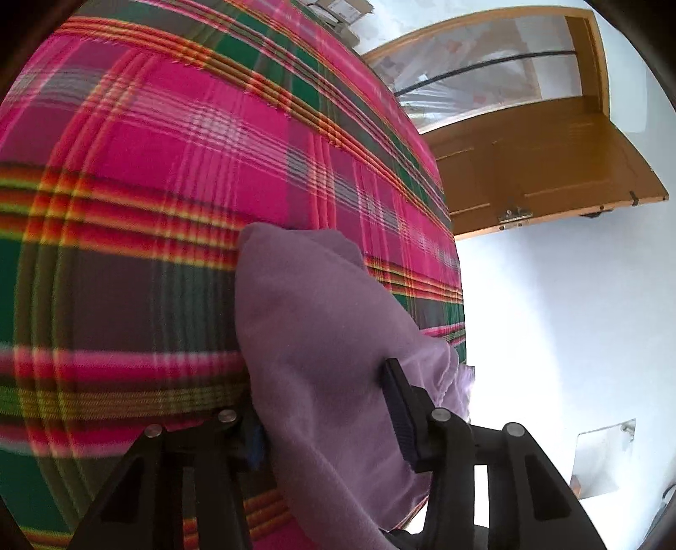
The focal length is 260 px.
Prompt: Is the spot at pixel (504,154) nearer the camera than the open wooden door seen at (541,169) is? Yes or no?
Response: No.

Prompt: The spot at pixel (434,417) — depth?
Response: I'd say 7.7 centimeters.

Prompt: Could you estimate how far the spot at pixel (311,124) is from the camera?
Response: It's 18.4 centimeters away.

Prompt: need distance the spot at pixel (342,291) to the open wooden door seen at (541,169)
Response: Looks like 145.8 centimeters.

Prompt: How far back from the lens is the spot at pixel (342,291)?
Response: Estimated at 12.1 centimeters.

